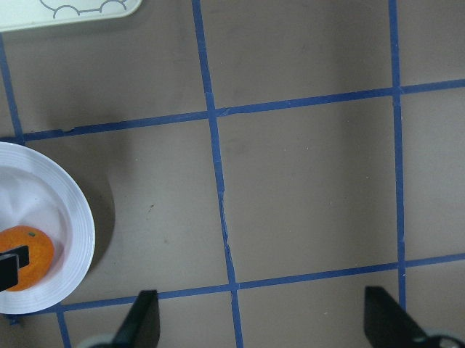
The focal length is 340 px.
- Measured only along the gripper's pointing direction, how far away from the fingertips is the plate seen at (41, 197)?
- 278 millimeters.
- From the wrist camera, does the plate seen at (41, 197) show up left or right of the gripper?
- Left.
- how much further forward from the gripper tips to the orange seen at (17, 235)
- 235 millimeters.
- Where is the orange seen at (17, 235) left-right relative to the gripper fingers, and how far?
- 270 millimeters left.
